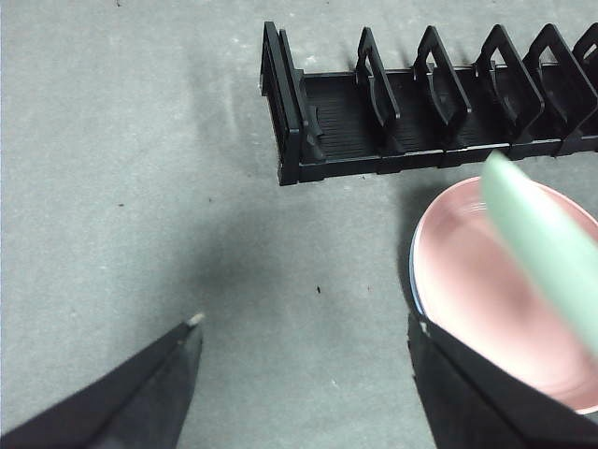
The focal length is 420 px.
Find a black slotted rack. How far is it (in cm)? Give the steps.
Position in the image: (420, 112)
Opposite edges: (428, 26), (428, 166)
Span in pixels = 166 − 26 = 140 px
True span ≈ 12.9 cm
Depth = focal length × true span ÷ span in pixels = 420 × 12.9 ÷ 140 = 38.7 cm
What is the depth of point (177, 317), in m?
0.324
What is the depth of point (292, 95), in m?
0.338
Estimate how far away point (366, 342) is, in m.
0.336
